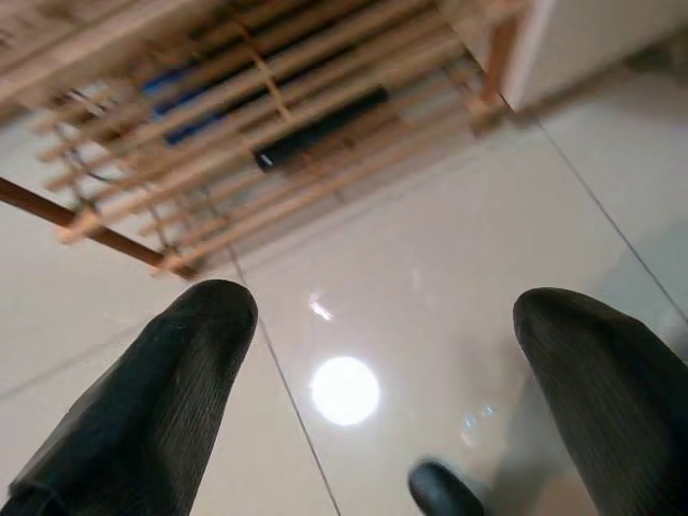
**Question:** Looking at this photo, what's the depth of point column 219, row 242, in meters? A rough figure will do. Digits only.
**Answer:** 0.74

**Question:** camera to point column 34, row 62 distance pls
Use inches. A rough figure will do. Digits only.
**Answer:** 12

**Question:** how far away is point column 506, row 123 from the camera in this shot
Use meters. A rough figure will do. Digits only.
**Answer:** 0.79

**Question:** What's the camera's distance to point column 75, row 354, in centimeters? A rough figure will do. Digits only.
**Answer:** 79

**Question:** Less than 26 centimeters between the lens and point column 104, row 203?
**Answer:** no

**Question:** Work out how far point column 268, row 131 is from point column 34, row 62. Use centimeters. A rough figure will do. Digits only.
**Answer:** 25

